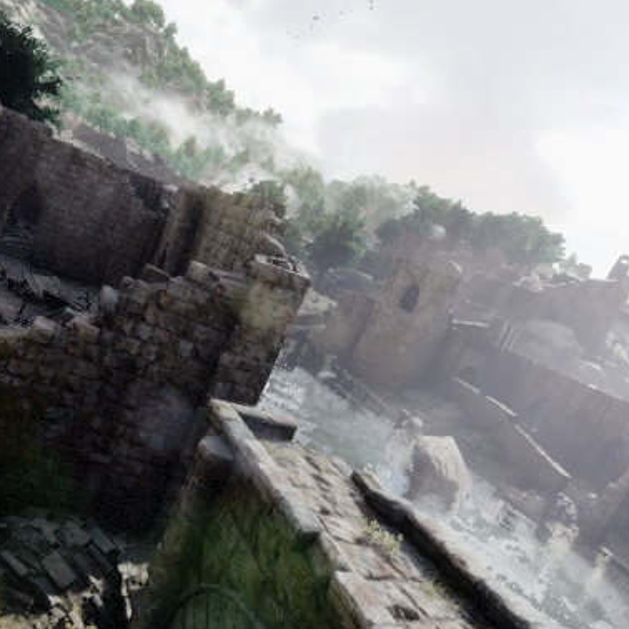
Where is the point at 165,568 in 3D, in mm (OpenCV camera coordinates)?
(-2305, 3941, 7700)

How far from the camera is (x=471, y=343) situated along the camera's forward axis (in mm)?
57163

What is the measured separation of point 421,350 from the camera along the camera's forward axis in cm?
4896

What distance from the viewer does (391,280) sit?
169 feet

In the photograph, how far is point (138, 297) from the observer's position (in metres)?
11.4

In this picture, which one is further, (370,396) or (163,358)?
(370,396)

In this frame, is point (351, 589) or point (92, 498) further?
point (92, 498)

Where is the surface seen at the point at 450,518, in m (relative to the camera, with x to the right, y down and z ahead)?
(8.32, 12.73, 32.86)

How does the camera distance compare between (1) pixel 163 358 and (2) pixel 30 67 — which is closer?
(1) pixel 163 358

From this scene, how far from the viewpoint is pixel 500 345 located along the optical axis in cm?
6045

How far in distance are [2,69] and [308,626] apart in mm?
56274

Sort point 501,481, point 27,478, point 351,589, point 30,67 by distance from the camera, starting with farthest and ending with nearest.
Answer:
point 30,67 > point 501,481 > point 27,478 > point 351,589

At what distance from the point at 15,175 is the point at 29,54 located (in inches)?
1091

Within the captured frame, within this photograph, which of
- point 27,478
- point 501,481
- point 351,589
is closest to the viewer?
point 351,589

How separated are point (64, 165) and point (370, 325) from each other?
31.7 m

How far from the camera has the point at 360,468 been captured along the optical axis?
106ft

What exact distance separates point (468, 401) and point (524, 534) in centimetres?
1516

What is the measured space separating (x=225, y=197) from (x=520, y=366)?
44.0 metres

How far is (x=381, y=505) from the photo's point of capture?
7676 mm

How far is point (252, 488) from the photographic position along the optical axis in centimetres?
679

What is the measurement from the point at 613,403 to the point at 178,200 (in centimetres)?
3910

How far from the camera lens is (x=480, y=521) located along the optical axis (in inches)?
1313

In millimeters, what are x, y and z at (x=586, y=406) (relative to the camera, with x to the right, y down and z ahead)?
(23084, 8184, 47718)
